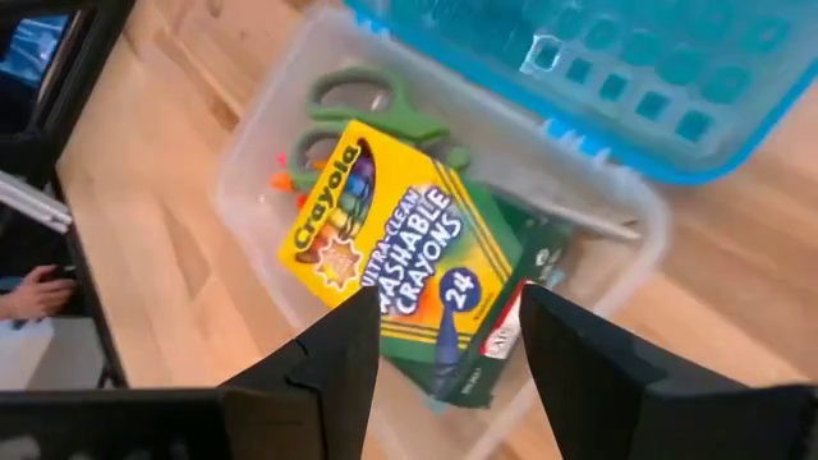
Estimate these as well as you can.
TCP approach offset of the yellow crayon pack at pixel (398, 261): 2.1 in
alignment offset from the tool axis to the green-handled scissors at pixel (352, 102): left: 1.9 in; up: 1.6 in
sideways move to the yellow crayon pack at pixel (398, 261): left: 0.7 in
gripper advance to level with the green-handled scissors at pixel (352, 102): 6.2 in
